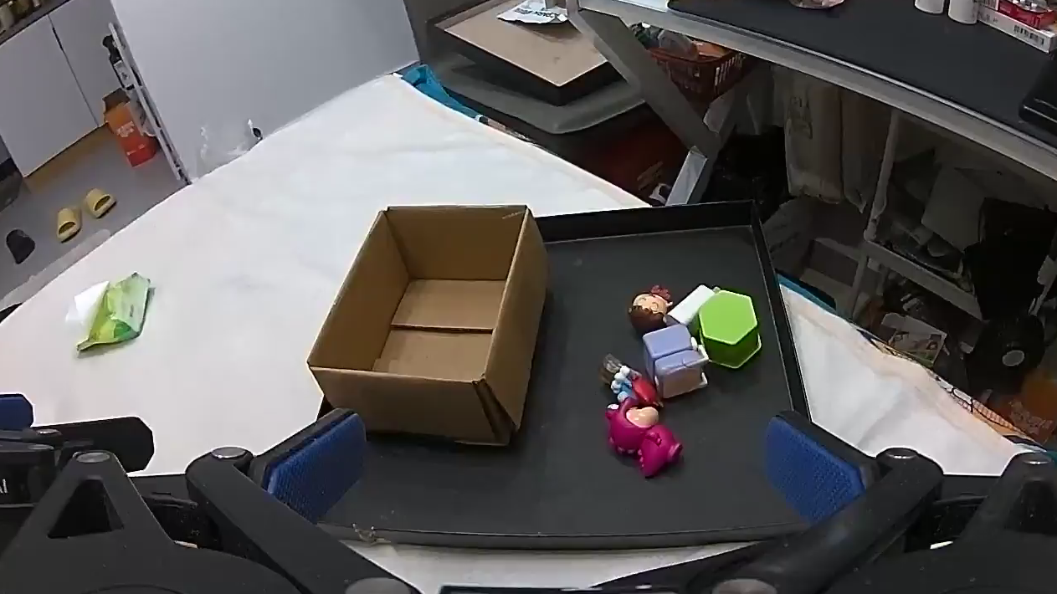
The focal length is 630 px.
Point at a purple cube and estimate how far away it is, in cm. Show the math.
Location: (671, 354)
Edges: (661, 329), (688, 393)
Span in the image = sqrt((688 - 661)^2 + (393 - 329)^2) = 69 px
Real span ≈ 5.7 cm
Depth = focal length * real span / span in the image = 630 * 5.7 / 69 = 52.0 cm
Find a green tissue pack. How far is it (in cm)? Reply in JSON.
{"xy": [114, 311], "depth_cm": 63.8}
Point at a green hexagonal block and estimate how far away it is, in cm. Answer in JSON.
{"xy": [728, 327], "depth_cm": 49.0}
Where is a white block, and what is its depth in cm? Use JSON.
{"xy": [691, 304], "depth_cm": 53.4}
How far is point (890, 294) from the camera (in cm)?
100.7
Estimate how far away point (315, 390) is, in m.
0.559
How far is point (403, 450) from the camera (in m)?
0.503
